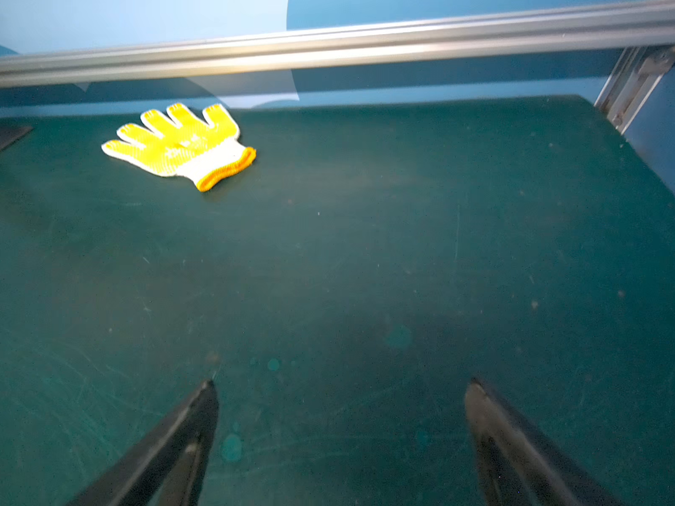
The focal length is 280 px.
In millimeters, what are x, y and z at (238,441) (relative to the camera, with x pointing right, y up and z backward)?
(-59, -104, -170)

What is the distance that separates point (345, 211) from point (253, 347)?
14.5 centimetres

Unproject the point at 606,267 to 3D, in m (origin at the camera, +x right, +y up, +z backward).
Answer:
(0.205, -0.010, -0.221)

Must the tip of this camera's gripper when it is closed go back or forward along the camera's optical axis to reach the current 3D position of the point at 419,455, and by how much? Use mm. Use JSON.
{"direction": "forward", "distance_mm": 64}

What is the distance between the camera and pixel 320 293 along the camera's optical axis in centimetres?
22.7

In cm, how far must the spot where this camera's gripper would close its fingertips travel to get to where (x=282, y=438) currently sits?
9.8

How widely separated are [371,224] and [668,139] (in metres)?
0.364

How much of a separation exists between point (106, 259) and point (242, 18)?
31.6 centimetres

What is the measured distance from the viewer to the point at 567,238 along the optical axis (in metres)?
0.240

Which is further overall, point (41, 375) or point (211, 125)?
point (211, 125)

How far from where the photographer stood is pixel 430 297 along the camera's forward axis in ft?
0.712

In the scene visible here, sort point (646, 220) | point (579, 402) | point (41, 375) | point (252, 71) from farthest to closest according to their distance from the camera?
point (252, 71) → point (646, 220) → point (41, 375) → point (579, 402)

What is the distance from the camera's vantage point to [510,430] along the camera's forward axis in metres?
0.070

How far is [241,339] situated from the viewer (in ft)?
0.686

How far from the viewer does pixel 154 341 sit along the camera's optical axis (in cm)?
21.3

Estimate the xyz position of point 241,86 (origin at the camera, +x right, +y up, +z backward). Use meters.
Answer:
(-0.146, 0.235, -0.420)

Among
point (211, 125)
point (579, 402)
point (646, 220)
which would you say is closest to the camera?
point (579, 402)

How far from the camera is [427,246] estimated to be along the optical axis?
0.811 feet

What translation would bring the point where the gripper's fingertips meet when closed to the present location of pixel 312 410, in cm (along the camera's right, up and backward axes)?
(-1.9, -4.2, -8.1)

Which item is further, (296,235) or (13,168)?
(13,168)

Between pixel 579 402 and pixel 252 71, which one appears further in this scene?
pixel 252 71

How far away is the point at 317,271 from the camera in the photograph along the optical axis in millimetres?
240

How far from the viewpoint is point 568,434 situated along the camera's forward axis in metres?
0.160

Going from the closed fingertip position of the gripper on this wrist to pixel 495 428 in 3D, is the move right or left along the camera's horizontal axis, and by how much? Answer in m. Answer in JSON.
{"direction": "right", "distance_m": 0.039}

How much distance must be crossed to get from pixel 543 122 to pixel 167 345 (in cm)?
45.3

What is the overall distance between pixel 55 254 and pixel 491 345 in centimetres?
39.6
